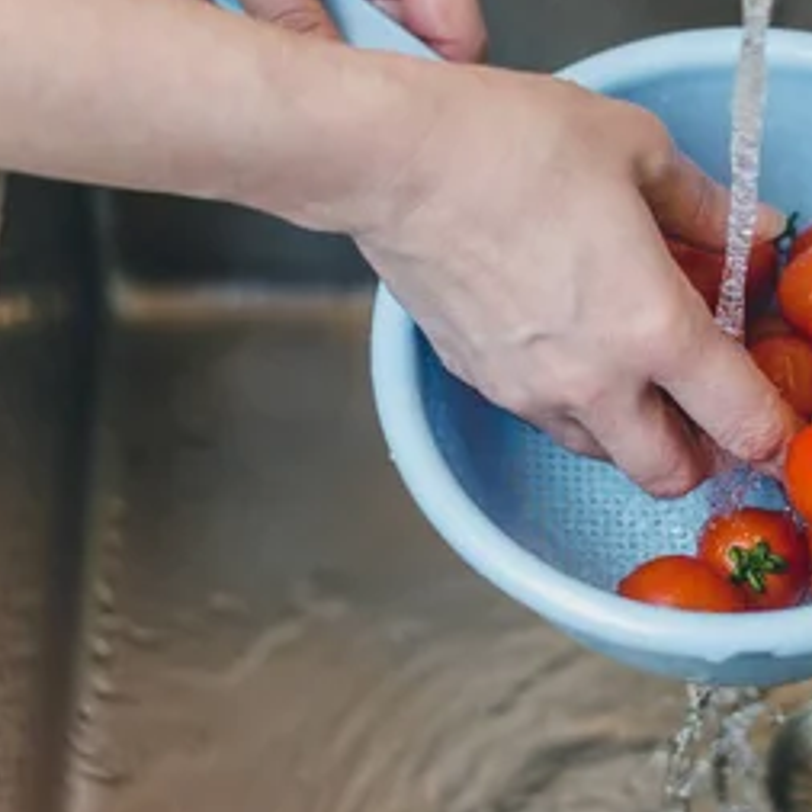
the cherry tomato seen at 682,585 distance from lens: 928 millimetres
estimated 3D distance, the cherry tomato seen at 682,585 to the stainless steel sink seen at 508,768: 173 millimetres
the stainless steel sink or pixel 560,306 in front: pixel 560,306
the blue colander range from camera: 1005 millimetres
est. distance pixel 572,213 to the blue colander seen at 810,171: 165 millimetres
